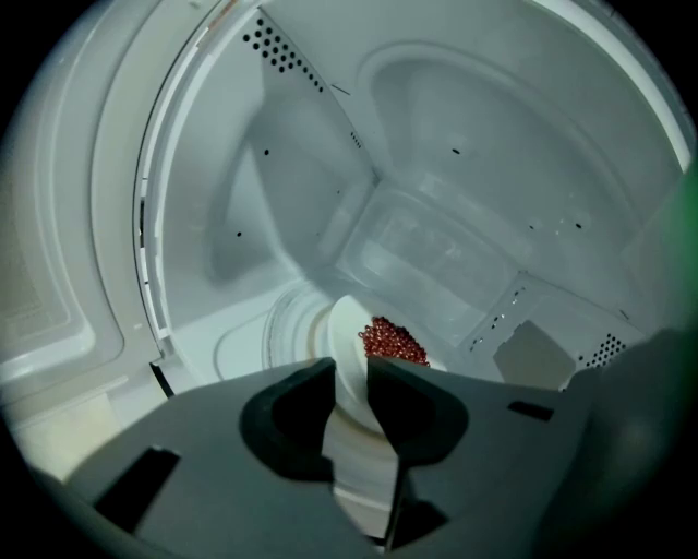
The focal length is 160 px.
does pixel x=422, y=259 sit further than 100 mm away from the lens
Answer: yep
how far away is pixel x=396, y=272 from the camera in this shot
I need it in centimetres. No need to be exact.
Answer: It's about 23 cm away.
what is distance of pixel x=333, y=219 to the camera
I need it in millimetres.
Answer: It's 172 mm away.
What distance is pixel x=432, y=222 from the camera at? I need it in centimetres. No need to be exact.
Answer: Its depth is about 20 cm.
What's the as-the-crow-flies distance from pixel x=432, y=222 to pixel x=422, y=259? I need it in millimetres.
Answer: About 51 mm, straight-line.
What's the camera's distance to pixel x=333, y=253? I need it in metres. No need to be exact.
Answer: It's 0.21 m away.
